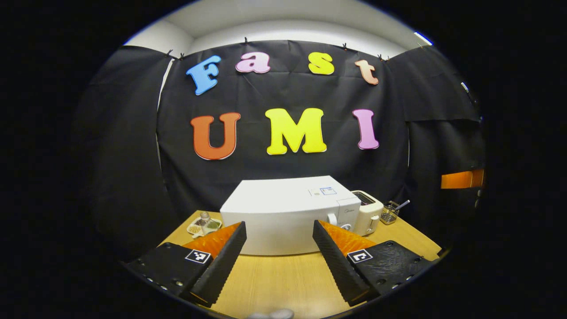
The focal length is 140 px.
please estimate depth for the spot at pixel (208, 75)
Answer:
65.1 centimetres
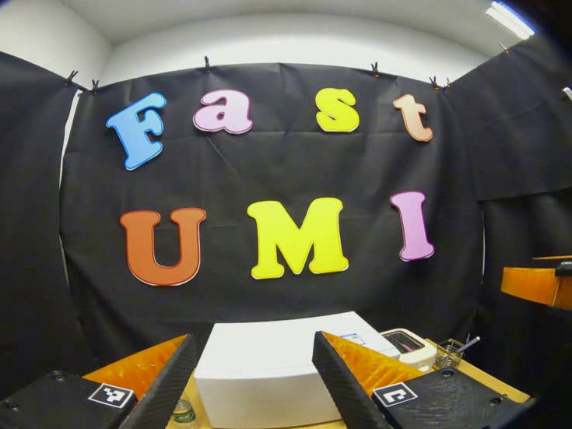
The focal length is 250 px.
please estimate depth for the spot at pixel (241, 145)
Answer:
83.0 centimetres
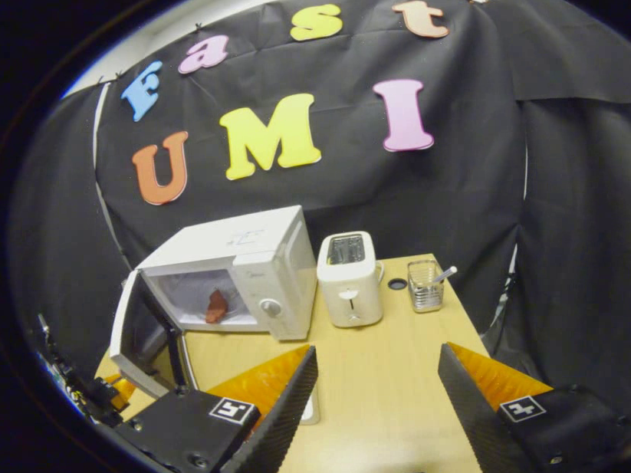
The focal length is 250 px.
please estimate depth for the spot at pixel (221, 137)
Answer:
80.2 centimetres
